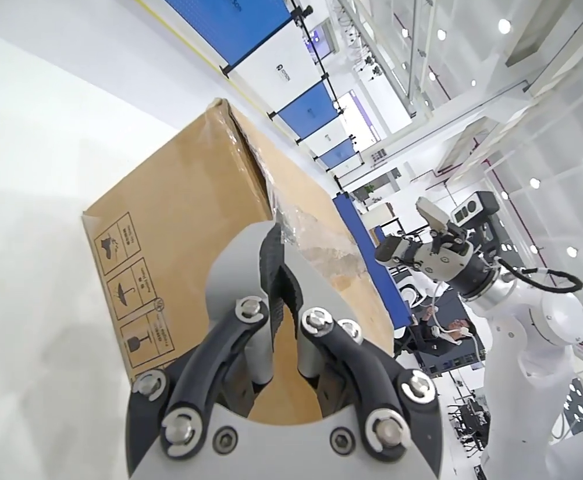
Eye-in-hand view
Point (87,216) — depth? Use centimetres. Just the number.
22.7

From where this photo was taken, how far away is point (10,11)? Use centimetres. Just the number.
103.2

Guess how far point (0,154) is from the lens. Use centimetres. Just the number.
19.0

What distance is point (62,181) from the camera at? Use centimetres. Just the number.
22.7

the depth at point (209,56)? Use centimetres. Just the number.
325.8

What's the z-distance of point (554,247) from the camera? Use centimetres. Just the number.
651.0

